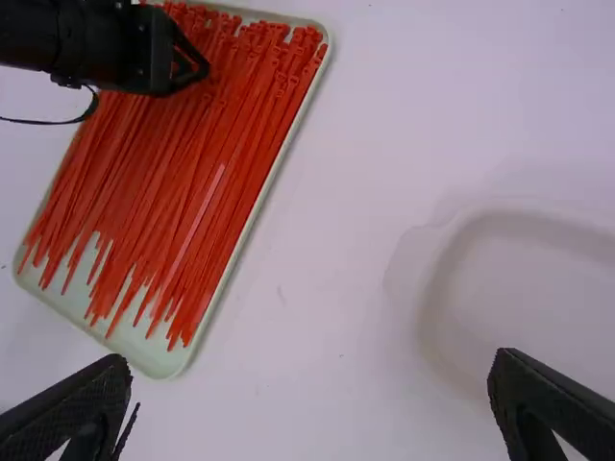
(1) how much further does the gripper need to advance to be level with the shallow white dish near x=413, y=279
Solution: 15.0 centimeters
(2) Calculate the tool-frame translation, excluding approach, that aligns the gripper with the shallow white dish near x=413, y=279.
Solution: right 7.1 centimeters, down 6.8 centimeters
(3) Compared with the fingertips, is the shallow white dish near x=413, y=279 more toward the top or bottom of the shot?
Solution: top
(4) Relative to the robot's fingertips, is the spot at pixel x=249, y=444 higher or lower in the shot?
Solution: lower
